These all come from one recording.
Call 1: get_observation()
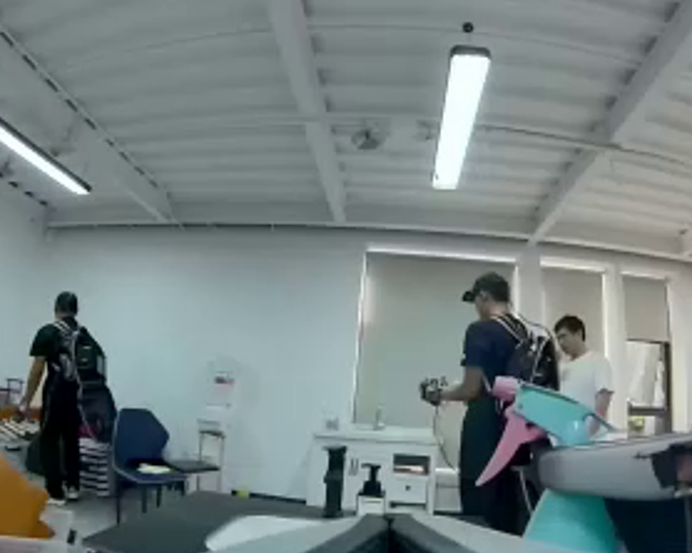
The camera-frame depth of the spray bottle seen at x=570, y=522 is 0.16 meters.
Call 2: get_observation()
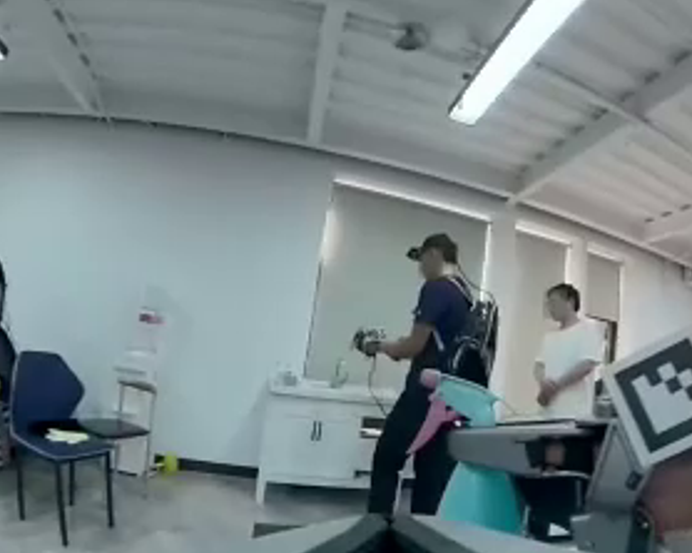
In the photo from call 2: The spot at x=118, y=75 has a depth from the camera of 2.73 meters.
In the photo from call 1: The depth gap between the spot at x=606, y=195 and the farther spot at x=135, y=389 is 0.64 meters.
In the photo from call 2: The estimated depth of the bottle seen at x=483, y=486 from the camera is 0.24 meters.
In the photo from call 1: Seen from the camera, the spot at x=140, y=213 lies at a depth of 4.06 meters.
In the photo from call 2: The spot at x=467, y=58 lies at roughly 2.20 meters from the camera.
